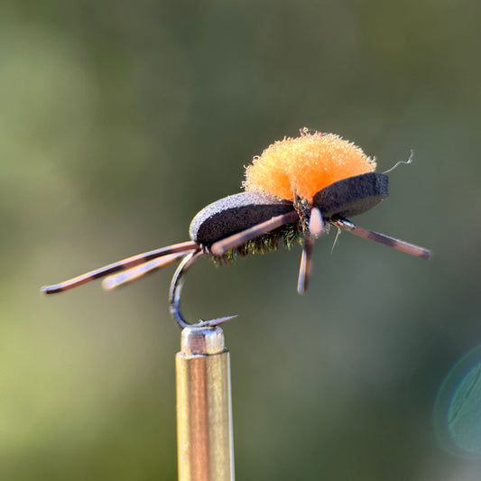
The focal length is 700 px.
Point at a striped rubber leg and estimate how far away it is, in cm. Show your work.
Pixel: (119, 266)
Opposite edges: (43, 291), (195, 243)
Span in the image = √((195 - 43)² + (291 - 243)²) = 159 px
Physical span ≈ 1.0 cm
Depth = focal length · physical span / span in the image = 700 · 1.0 / 159 = 4.4 cm
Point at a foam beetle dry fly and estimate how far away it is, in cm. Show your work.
Pixel: (270, 215)
Opposite edges: (48, 293), (383, 174)
Span in the image = √((383 - 48)² + (293 - 174)²) = 356 px
Physical span ≈ 2.4 cm
Depth = focal length · physical span / span in the image = 700 · 2.4 / 356 = 4.7 cm
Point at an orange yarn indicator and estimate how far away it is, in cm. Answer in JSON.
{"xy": [305, 165], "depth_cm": 4.7}
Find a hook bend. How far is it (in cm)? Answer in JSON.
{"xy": [179, 291], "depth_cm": 5.0}
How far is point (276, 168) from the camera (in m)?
0.05
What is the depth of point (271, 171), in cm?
4.8
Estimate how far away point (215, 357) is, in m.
0.05
